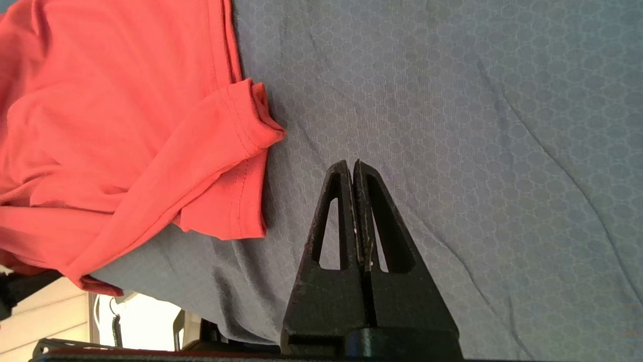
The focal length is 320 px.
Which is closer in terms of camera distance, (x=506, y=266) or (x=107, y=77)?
(x=506, y=266)

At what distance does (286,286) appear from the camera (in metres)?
0.23

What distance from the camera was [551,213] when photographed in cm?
15.8

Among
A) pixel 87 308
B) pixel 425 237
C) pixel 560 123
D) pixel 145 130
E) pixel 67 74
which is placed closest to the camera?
pixel 560 123

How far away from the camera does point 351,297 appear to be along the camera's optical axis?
77mm

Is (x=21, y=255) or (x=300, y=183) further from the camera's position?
(x=21, y=255)

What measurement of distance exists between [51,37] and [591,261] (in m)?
0.51

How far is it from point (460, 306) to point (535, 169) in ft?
0.28

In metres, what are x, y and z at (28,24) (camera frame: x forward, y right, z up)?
(0.354, -0.319, 0.172)

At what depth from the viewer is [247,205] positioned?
0.695 feet

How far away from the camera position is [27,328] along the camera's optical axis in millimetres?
1157

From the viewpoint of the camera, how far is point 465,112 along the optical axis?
0.17 m

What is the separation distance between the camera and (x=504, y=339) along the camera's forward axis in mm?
175

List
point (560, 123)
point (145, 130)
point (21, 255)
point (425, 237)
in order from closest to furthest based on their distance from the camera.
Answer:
1. point (560, 123)
2. point (425, 237)
3. point (145, 130)
4. point (21, 255)

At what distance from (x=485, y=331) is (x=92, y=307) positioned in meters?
1.59

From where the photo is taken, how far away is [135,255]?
329 mm

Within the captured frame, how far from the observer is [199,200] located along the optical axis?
22.8cm

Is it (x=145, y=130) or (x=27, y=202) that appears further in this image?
(x=27, y=202)

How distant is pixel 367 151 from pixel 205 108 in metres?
0.11

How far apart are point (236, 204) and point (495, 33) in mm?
178

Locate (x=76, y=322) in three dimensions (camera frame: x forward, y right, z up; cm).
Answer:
(128.1, -96.8, -54.3)

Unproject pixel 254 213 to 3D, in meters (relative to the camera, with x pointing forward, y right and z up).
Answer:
(0.211, -0.044, -0.019)

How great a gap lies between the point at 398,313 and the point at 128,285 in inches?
15.65
